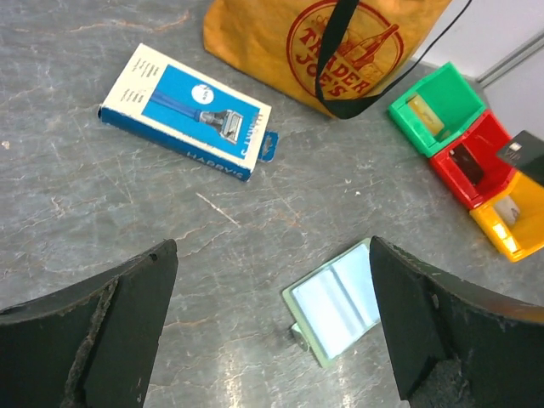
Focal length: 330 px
distance the surface at 234,69 and the surface at 226,171
18.6 centimetres
distance the surface at 268,53 and the surface at 340,302
36.0 centimetres
distance the surface at 121,324 and the surface at 351,144
51.7 centimetres
